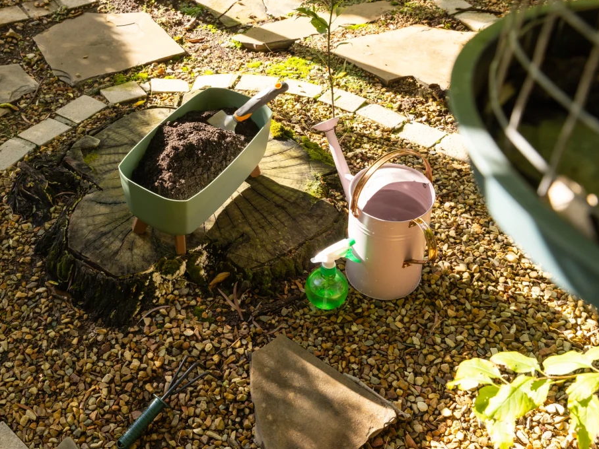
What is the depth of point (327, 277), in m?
2.316
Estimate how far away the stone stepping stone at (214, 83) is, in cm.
352.5
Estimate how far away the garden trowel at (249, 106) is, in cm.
244.5
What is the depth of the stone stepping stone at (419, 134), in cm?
310.2
